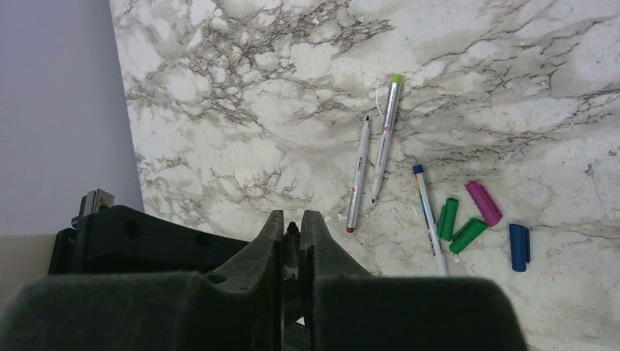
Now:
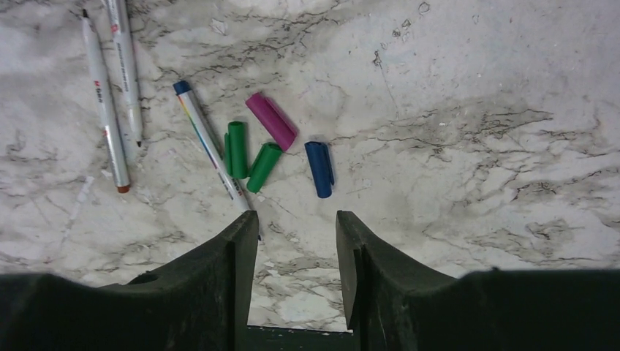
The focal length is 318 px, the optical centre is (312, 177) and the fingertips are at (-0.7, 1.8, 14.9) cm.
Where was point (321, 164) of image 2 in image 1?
[521, 244]
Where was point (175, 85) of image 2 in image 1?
[414, 167]
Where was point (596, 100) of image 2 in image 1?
out of view
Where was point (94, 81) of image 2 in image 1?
[359, 157]
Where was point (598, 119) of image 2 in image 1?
out of view
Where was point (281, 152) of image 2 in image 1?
[486, 227]
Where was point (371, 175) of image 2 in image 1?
[569, 263]
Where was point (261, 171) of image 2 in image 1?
[465, 239]
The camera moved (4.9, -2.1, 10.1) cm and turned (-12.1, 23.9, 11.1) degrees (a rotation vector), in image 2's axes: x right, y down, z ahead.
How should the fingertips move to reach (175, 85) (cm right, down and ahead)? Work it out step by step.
In image 1: (414, 167)
Lens distortion: small
Corrected for the turn = (414, 167) rotated by (12.1, -23.9, -11.1) degrees = (269, 93)
Shift in x = 269 - 175 = 94 px
Pixels from centre = 269 - 312 = -43 px
Depth = (focal length × move right - pixels from centre × move ahead) / shift = (318 × 4.9 - (-43) × 10.1) / 94 = (1558.2 - (-434.3)) / 94 = 1992.5 / 94 = 21.2 cm
Right of the camera = (x - centre x) × depth / focal length = (175 - 312) × 21.2 / 318 = -9.1 cm
Down from the camera = (y - centre y) × depth / focal length = (85 - 177) × 21.2 / 318 = -6.1 cm
From the fingertips = (right, down, depth) - fingertips = (-9.1, -6.1, 21.2) - (-0.7, 1.8, 14.9) = (-8.4, -7.9, 6.3) cm
Between the fingers? no
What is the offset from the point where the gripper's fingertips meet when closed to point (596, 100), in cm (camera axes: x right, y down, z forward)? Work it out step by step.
In image 1: out of view, so can't triangulate
Estimated depth ≈ 18.1 cm
Right of the camera ≈ 16.4 cm
Down from the camera ≈ -4.5 cm
From the fingertips = (right, down, depth) - fingertips = (16.4, -4.5, 18.1) - (-0.7, 1.8, 14.9) = (17.1, -6.3, 3.2) cm
Between the fingers? no
